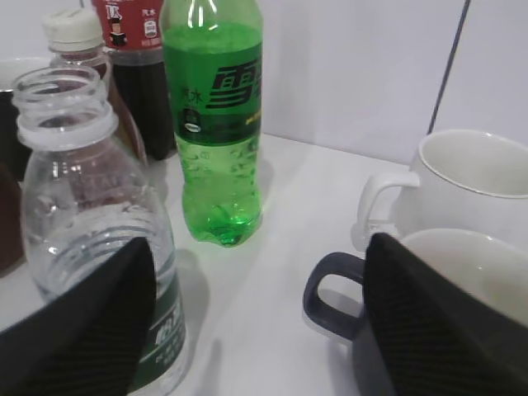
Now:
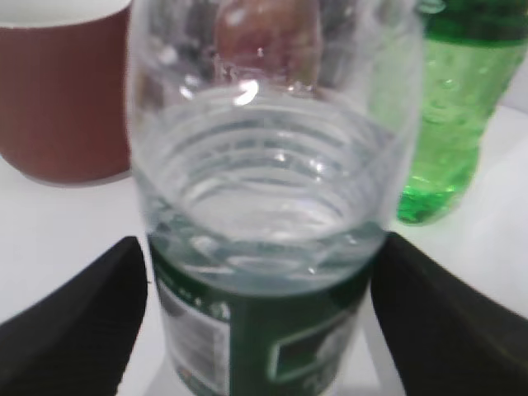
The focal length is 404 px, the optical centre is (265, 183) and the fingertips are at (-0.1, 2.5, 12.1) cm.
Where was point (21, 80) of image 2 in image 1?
out of view
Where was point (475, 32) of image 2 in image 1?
[220, 139]
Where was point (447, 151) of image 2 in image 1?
[237, 199]
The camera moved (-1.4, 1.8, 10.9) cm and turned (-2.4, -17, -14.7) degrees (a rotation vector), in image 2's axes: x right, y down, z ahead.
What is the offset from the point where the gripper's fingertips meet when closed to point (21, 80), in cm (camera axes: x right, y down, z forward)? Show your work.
Same point in image 1: out of view, so can't triangulate
Depth: about 17.2 cm
Right of the camera = (x - centre x) * depth / focal length = (21 - 265) * 17.2 / 404 = -10.4 cm
Down from the camera = (y - centre y) * depth / focal length = (80 - 183) * 17.2 / 404 = -4.4 cm
Offset = (right, down, depth) - fingertips = (-10.4, -4.4, 17.2) - (-0.1, 2.5, 12.1) = (-10.3, -6.9, 5.1) cm
If I closed now, would that point be between the fingertips? no
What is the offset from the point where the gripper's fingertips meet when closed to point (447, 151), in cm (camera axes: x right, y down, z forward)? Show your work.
Same point in image 1: (237, 199)
Lens distortion: small
Corrected for the turn = (237, 199) rotated by (2.4, 17, 14.7) degrees = (356, 190)
Disparity in x = 356 - 447 = -91 px
Pixels from centre = 356 - 265 = 91 px
Depth = (focal length * move right - pixels from centre * move ahead) / disparity = (404 * (-1.4) - 91 * 10.9) / (-91) = (-565.6 - 991.9) / (-91) = -1557.5 / (-91) = 17.1 cm
Right of the camera = (x - centre x) * depth / focal length = (447 - 265) * 17.1 / 404 = 7.7 cm
Down from the camera = (y - centre y) * depth / focal length = (151 - 183) * 17.1 / 404 = -1.4 cm
Offset = (right, down, depth) - fingertips = (7.7, -1.4, 17.1) - (-0.1, 2.5, 12.1) = (7.8, -3.9, 5.0) cm
If I closed now, would that point be between the fingertips? no
